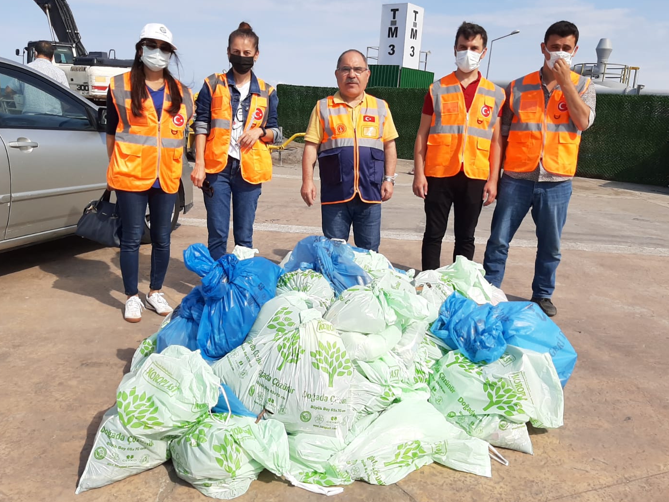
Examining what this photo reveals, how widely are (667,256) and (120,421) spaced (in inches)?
236

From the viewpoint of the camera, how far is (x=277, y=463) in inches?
88.1

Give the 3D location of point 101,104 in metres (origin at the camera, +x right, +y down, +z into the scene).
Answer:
(-6.07, -3.81, 15.19)

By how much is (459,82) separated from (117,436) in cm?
317

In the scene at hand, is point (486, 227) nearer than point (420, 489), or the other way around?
point (420, 489)

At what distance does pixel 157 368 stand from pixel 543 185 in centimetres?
297

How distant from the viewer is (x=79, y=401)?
111 inches

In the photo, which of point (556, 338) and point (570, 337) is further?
point (570, 337)

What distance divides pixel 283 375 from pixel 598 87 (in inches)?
863

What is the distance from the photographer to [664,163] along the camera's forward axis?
45.9 feet

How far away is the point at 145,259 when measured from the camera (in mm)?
5253

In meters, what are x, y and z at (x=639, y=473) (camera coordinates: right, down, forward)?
(1.30, 0.94, 2.43)

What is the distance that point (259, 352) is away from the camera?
2492 mm

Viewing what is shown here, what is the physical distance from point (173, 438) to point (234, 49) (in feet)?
8.48

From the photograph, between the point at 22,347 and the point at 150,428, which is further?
the point at 22,347

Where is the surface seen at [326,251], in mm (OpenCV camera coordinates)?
(-45, 4, 3411)

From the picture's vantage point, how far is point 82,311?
3.99 m

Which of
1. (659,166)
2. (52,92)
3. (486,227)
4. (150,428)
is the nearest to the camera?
(150,428)

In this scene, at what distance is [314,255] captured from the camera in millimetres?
3437

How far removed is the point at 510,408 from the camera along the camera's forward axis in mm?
2553

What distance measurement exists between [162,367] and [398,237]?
14.6 feet

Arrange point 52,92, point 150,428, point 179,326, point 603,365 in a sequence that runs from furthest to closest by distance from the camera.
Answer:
point 52,92, point 603,365, point 179,326, point 150,428

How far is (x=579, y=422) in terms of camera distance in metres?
2.84
